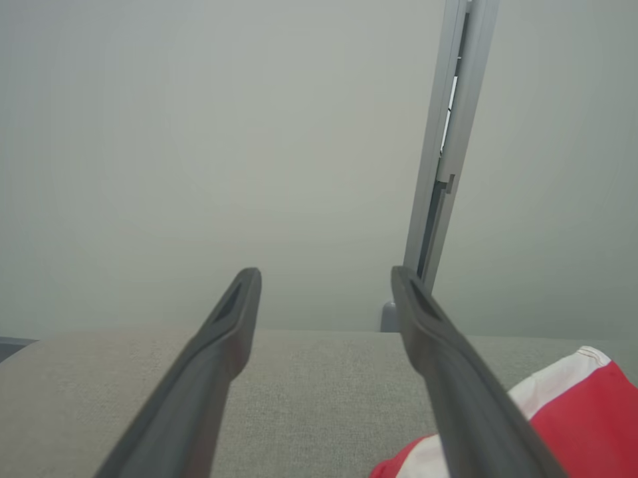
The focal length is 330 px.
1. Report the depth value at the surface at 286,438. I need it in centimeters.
24.4
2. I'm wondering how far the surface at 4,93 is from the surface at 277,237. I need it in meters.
0.478
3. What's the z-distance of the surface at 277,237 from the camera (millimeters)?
592
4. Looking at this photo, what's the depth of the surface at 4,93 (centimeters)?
50.7
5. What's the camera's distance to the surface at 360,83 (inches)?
19.7
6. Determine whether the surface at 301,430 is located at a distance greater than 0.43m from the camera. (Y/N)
N
